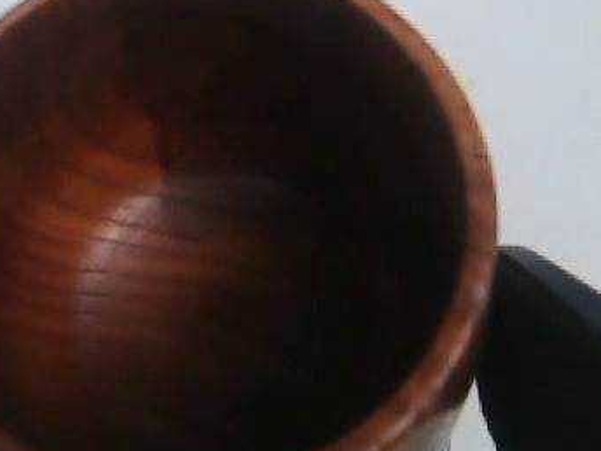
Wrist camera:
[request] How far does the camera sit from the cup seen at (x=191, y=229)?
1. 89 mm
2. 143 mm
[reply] 2
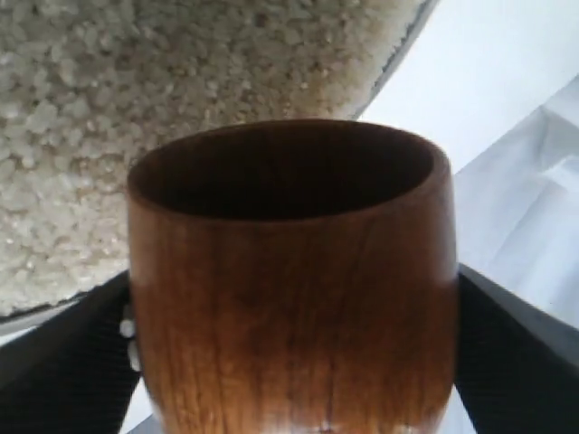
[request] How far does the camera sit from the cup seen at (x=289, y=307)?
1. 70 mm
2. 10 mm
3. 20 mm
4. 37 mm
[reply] 1
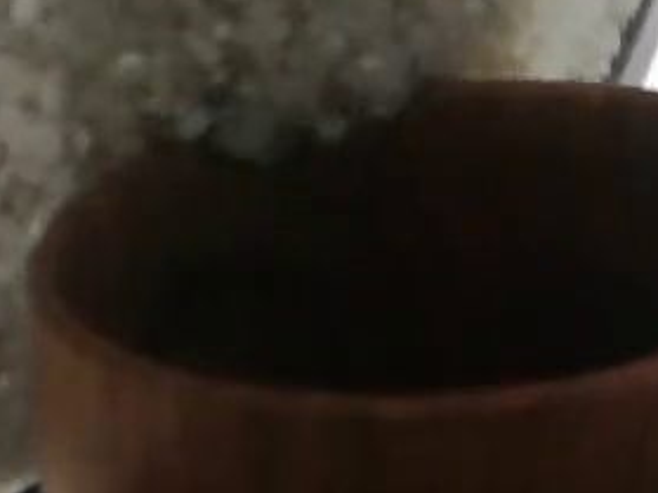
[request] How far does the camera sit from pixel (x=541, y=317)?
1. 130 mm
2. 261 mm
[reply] 1
